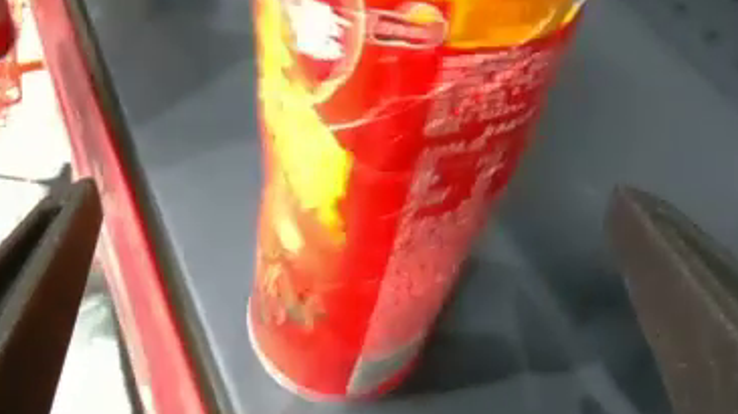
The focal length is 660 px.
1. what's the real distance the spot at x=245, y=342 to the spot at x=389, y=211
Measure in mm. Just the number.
122
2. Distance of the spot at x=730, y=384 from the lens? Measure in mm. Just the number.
90
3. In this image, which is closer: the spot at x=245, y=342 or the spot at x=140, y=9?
spot at x=245, y=342
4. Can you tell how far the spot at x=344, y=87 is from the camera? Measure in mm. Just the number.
137
